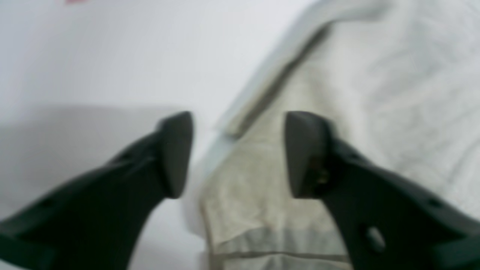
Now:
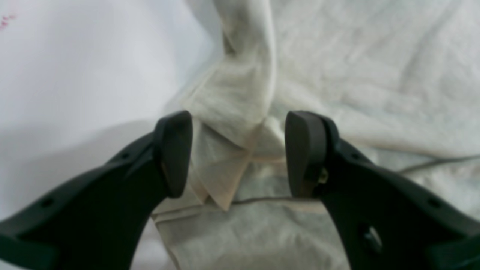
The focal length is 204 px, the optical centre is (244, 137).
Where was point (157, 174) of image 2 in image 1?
on the gripper
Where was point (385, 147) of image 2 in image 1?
hidden
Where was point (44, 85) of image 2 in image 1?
[159, 62]
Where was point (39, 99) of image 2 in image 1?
[146, 72]
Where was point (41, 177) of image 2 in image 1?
[101, 143]
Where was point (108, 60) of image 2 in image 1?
[234, 66]
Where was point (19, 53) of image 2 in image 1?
[147, 27]
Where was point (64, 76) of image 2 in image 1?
[184, 62]
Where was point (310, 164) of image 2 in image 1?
on the gripper
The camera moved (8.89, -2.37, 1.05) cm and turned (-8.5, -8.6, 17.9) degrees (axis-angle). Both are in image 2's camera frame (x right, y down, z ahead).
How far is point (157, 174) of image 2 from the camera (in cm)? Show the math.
In image 1: it moves with the camera, so can't triangulate
Estimated depth ≈ 8.3 cm
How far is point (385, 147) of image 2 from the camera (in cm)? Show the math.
In image 1: hidden, so can't triangulate
Estimated depth ≈ 13.4 cm
